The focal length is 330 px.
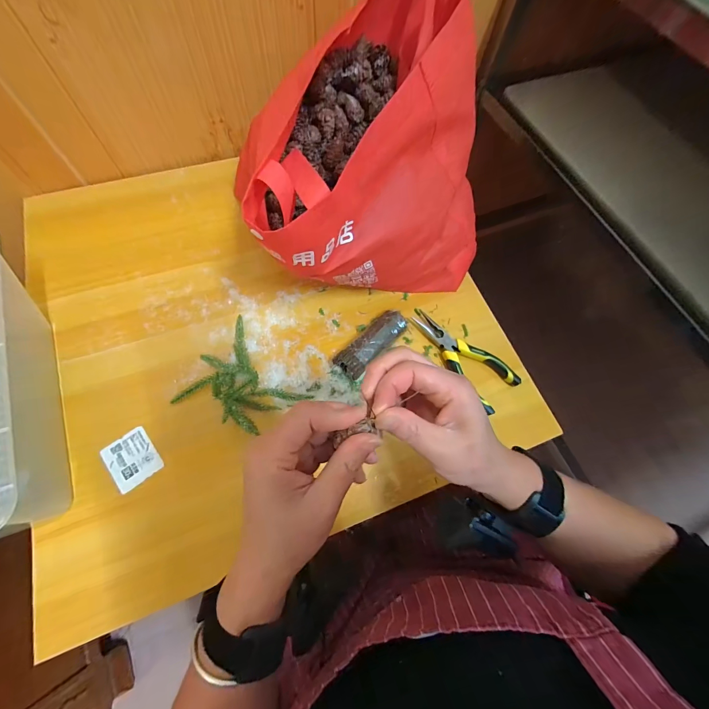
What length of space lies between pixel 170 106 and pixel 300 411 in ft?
1.801

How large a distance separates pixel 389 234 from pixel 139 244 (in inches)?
14.93

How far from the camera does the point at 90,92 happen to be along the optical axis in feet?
1.426

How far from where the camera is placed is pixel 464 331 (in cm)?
46.7

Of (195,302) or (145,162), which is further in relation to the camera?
(145,162)

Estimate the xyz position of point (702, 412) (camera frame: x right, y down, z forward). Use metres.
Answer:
(0.531, 0.089, 0.501)

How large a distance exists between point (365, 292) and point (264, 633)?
38.9 cm

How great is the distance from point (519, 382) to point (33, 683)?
838 mm

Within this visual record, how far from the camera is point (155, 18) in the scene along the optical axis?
1.311 ft

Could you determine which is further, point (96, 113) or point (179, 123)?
point (179, 123)

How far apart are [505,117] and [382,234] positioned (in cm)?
44.8

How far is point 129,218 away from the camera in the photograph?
50.8 cm

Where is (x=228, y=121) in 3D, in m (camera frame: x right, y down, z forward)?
(-0.203, -0.377, 0.530)

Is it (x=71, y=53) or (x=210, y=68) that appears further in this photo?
(x=210, y=68)

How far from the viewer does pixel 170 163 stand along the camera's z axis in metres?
0.546

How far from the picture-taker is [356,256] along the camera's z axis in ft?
1.210

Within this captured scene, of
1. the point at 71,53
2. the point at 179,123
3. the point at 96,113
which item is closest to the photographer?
the point at 71,53

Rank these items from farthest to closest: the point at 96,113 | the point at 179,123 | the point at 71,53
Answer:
the point at 179,123
the point at 96,113
the point at 71,53

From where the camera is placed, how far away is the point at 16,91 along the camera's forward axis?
40.4cm

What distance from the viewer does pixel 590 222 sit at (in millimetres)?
529

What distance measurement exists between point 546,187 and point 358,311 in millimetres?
425

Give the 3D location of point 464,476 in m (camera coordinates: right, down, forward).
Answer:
(0.073, 0.080, 0.216)

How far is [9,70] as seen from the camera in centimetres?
38.7
